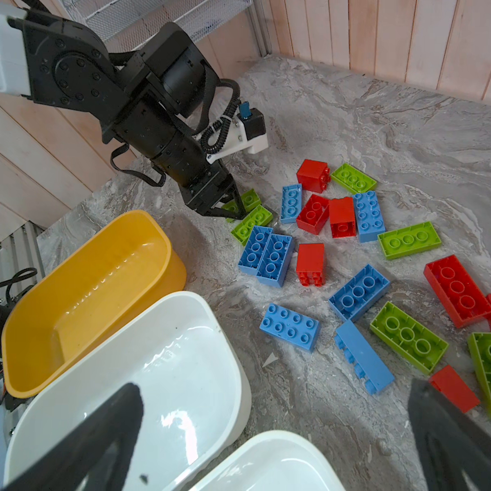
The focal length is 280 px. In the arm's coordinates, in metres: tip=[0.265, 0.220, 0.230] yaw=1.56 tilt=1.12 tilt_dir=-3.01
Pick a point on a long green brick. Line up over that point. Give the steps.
Long green brick: at (415, 239)
Where the gripper would land: (333, 434)
Gap right in the picture ≈ 0.125 m
Gap up in the picture ≈ 0.182 m
Picture right, in the arm's axes = (cos(yaw), sin(yaw)) = (cos(1.56), sin(1.56)) = (0.011, 1.000)
Picture up, in the arm's axes = (-sin(yaw), cos(yaw)) = (-1.000, 0.011)
Move = gap right × picture right + gap up × picture up = 0.125 × (0.011, 1.000) + 0.182 × (-1.000, 0.011) = (-0.181, 0.127) m
Goal = tip + move = (0.265, 0.220) + (-0.181, 0.127) = (0.084, 0.347) m
Distance to move = √((-0.181)² + 0.127²) = 0.221 m
Lined up before moving (within 0.02 m)? 0.221 ≥ 0.02, so no
